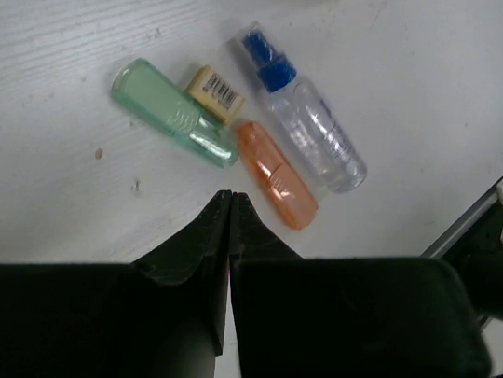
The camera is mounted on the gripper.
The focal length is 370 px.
1. If the robot must leave behind whichever item appears nearer the bottom of the photo, which of the orange highlighter seen at 290,195 or the green highlighter seen at 141,88 does it take?
the green highlighter
2. In the camera's view, which way would the orange highlighter seen at 290,195 need to slide to line up with the green highlighter seen at 141,88: left or right?
left
3. From the camera's view, which side of the gripper is the green highlighter seen at 141,88 not on, right or left?
right
